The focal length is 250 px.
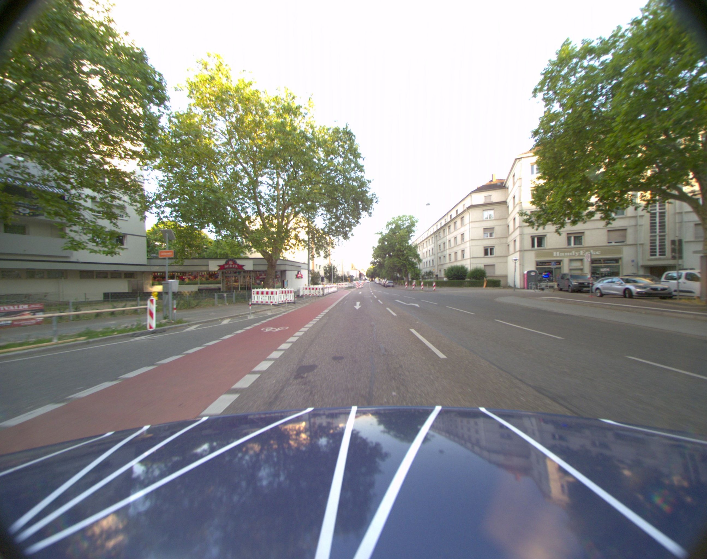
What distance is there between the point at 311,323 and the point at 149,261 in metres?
25.6

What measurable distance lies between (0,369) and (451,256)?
182 feet

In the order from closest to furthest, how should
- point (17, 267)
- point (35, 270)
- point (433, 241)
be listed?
point (17, 267) → point (35, 270) → point (433, 241)

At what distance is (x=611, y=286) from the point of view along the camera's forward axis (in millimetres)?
17538

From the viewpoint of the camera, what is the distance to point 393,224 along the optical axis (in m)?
61.5

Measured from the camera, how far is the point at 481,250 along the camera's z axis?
1611 inches

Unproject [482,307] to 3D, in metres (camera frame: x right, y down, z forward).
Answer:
(7.16, 1.42, 13.99)

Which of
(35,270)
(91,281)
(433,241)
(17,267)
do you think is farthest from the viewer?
(433,241)

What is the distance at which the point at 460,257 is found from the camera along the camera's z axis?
47026 mm

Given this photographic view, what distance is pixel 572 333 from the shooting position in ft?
25.1

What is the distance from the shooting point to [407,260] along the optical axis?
56.0 m

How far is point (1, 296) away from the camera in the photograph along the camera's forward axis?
17061 millimetres

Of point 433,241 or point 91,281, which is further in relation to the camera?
point 433,241

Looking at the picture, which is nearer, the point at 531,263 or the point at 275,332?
the point at 275,332

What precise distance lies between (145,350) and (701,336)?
16.0m

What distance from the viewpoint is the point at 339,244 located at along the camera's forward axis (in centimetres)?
3211

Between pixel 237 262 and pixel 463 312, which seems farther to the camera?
pixel 237 262

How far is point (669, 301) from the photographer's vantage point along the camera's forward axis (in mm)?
14314

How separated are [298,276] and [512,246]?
3123 centimetres

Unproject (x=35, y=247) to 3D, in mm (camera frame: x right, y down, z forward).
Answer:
(-24177, -2600, 18764)

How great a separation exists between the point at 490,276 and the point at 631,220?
16.7 meters

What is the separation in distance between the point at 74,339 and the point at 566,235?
4061 cm

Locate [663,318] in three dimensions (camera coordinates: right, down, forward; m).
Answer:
(12.59, 1.45, 10.12)
